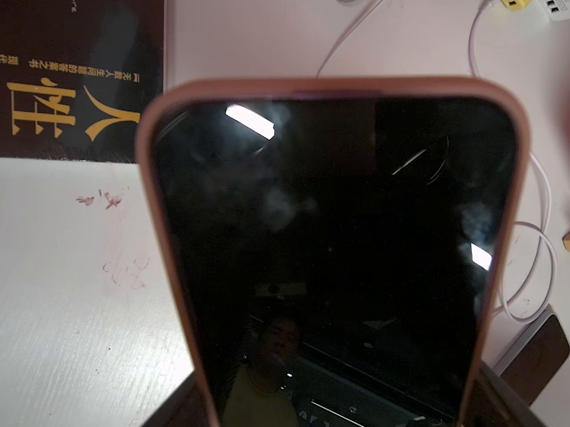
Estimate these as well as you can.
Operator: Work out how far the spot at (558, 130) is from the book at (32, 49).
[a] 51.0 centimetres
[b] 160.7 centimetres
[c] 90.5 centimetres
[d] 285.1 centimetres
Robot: [a]
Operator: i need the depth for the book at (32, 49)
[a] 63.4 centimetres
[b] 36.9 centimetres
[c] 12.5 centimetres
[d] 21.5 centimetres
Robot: [d]
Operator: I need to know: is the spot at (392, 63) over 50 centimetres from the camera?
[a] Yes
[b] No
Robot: [b]
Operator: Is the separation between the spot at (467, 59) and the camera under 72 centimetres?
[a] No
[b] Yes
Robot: [b]
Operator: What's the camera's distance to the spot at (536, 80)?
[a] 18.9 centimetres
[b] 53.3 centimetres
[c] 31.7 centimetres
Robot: [c]
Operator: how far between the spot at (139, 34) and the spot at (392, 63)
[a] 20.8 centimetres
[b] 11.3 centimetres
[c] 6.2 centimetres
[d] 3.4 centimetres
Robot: [a]
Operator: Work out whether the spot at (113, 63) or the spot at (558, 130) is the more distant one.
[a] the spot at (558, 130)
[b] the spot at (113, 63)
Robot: [a]
